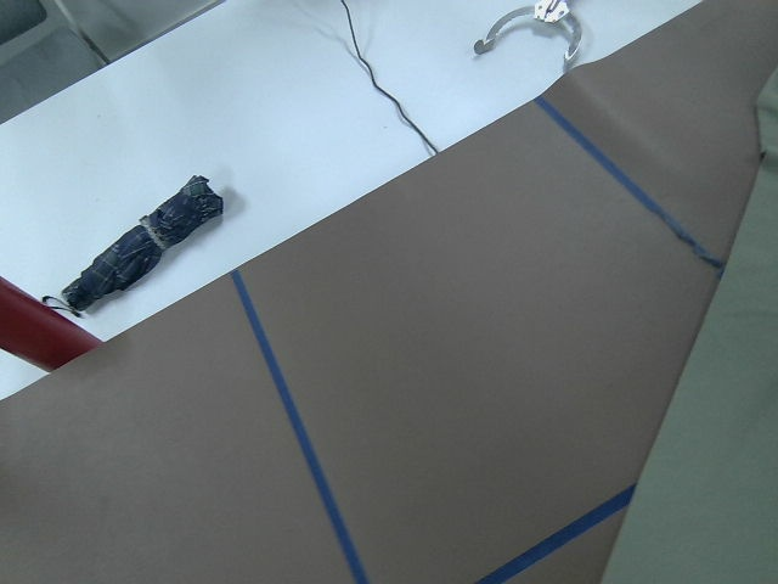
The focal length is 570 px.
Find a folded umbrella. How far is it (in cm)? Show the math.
Location: (142, 242)
Edges: (67, 309), (213, 190)
Size in pixels = √((213 - 67)² + (309 - 190)²) = 188 px
Actual size ≈ 26.4 cm
Distance from the camera = focal length · actual size / size in pixels = 570 · 26.4 / 188 = 80.0 cm
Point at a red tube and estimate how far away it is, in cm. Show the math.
Location: (35, 335)
Edges: (20, 357), (50, 310)
Size in pixels = √((50 - 20)² + (357 - 310)²) = 56 px
Actual size ≈ 6.0 cm
Distance from the camera = focal length · actual size / size in pixels = 570 · 6.0 / 56 = 61.1 cm
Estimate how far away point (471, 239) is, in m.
0.59
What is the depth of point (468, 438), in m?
0.49
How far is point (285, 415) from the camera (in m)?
0.54
